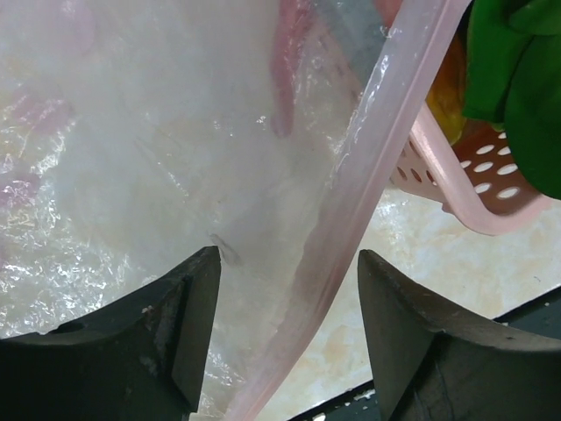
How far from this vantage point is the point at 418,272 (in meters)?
0.222

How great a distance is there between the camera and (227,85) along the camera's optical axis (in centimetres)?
19.3

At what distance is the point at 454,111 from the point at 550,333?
0.569 ft

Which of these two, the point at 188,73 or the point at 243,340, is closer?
the point at 188,73

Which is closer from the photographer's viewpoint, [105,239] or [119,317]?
[119,317]

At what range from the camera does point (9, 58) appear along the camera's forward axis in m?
0.177

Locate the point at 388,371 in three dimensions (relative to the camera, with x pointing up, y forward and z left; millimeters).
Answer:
(-41, 95, -27)

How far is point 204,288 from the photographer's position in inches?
4.78

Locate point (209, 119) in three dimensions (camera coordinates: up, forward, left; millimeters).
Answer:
(46, 194, 36)

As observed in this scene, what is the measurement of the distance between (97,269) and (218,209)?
0.069 metres

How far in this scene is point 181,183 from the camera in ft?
0.642

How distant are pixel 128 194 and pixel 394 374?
0.154m

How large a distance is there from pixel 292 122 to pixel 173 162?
0.065m

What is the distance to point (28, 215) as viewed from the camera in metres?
0.187

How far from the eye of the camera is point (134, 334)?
7.0 cm

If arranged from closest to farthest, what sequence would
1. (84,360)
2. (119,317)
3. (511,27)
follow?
(84,360) < (119,317) < (511,27)

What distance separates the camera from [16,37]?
17.6 centimetres

